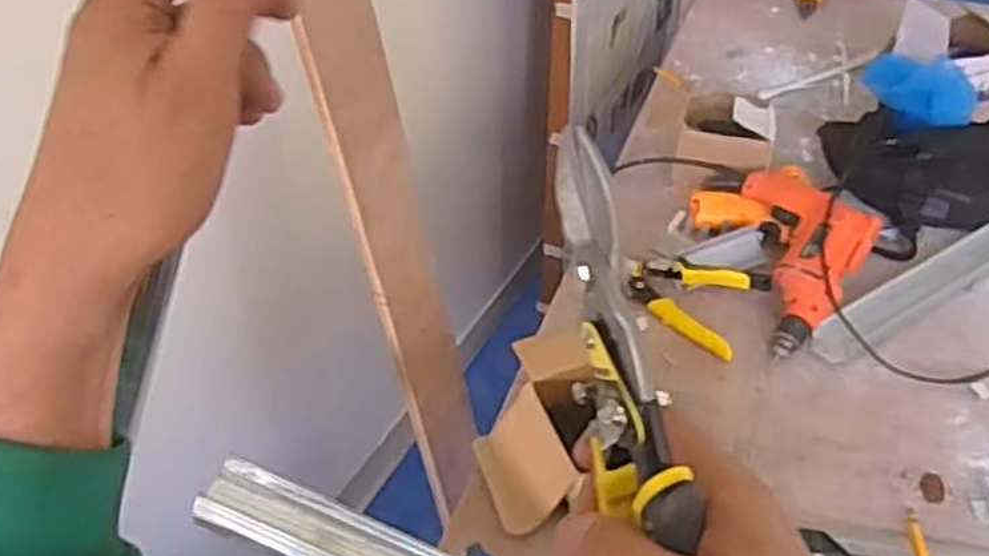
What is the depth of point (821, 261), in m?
1.052
